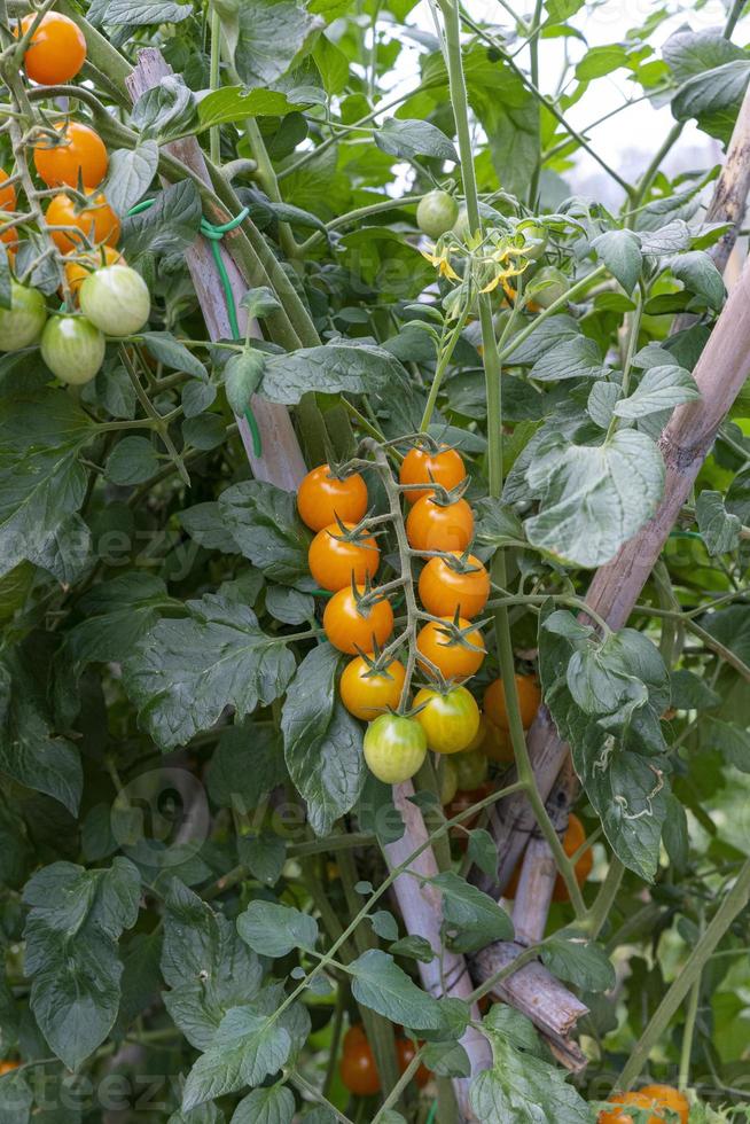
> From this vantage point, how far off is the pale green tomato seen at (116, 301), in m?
approximately 0.580 metres
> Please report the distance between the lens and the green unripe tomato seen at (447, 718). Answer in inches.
approximately 25.9 inches
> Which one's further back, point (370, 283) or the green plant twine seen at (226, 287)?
point (370, 283)
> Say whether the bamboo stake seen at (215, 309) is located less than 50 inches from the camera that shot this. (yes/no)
yes
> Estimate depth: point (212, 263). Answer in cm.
approximately 71.2 centimetres
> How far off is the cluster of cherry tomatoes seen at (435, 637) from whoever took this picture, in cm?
approximately 66.5 centimetres
